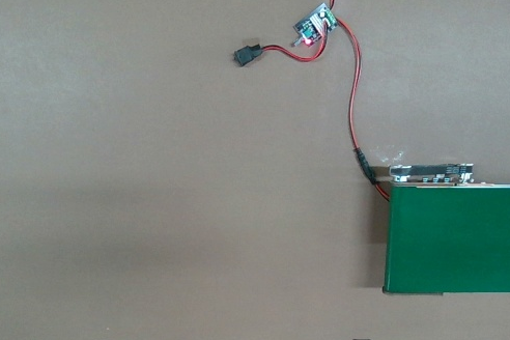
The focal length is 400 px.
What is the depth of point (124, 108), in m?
0.573
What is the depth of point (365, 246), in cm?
61.4
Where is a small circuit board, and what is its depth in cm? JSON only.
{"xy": [318, 23], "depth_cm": 54.0}
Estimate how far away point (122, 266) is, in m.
0.620
